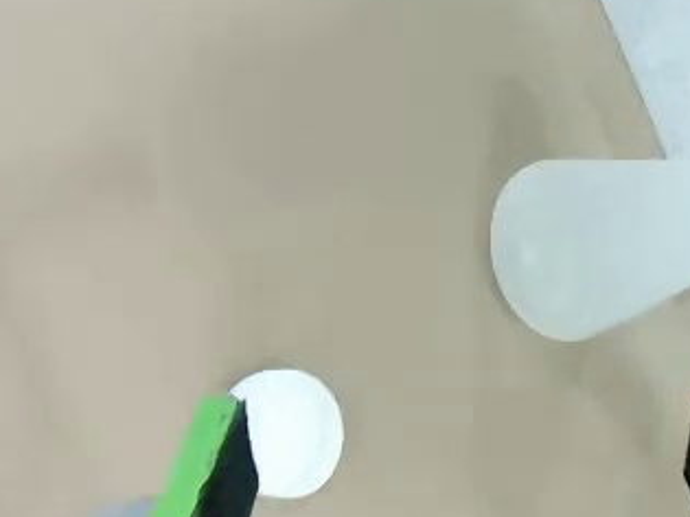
[INFO] the spot at pixel [224, 454] camera depth: 0.128 metres.
[INFO] camera-to-spot at pixel [410, 353] distance: 0.375 metres.
[INFO] the spot at pixel [244, 309] depth value: 0.327 metres.
[INFO] the spot at pixel [244, 309] to the spot at pixel [272, 228] dist: 0.038 metres.
[INFO] the spot at pixel [158, 279]–the spot at pixel [410, 353] distance: 0.129 metres.
[INFO] distance camera to the spot at pixel [272, 228]: 0.342 metres.
[INFO] measured distance the spot at pixel [279, 452] to the spot at pixel [224, 454]: 0.192 metres.
